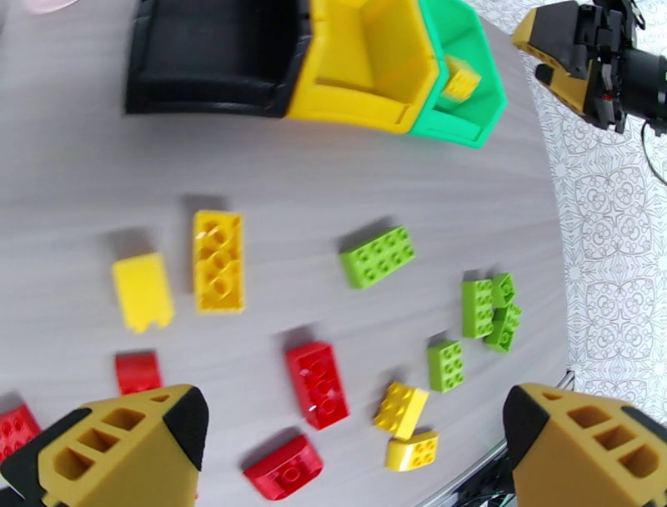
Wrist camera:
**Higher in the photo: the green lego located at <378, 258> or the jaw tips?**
The green lego located at <378, 258>

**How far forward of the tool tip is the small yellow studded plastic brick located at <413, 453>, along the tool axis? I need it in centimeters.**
11.0 centimeters

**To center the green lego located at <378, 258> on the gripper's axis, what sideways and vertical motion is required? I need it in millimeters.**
Right 28 millimeters, down 57 millimeters

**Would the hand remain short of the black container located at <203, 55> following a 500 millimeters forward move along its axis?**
Nope

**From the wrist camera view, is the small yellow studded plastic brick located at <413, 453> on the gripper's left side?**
Nope

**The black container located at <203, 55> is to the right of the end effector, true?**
Nope

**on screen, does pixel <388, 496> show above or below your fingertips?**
Below

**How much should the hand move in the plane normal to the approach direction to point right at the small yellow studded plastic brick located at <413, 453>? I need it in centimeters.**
Right 6.6 centimeters, down 22.9 centimeters

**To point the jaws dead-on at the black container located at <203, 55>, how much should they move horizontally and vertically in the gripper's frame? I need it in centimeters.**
Left 11.3 centimeters, up 11.3 centimeters

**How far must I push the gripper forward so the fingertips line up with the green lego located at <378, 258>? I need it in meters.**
0.195 meters

